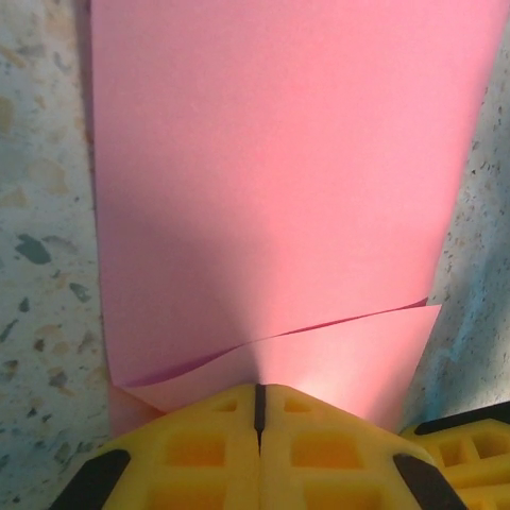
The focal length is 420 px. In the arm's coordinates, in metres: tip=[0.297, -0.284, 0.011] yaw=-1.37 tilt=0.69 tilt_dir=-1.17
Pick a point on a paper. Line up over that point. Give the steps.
Paper: at (282, 138)
Spot straight below the gripper: (254, 401)
Offset right in the picture: about 0.007 m
Offset up in the picture: about 0.058 m
Picture right, in the arm's axes = (cos(yaw), sin(yaw)) = (cos(-1.37), sin(-1.37)) = (0.199, -0.980)
Picture up, in the arm's axes = (-sin(yaw), cos(yaw)) = (0.980, 0.199)
Move = offset right * picture right + offset up * picture up = 0.007 * (0.199, -0.980) + 0.058 * (0.980, 0.199) = (0.058, 0.005) m
New position = tip + move = (0.297, -0.284) + (0.058, 0.005) = (0.355, -0.279) m
Length of the move = sqrt(0.058^2 + 0.005^2) = 0.058 m
Lined up already (within 0.02 m)? 0.058 >= 0.02, so no
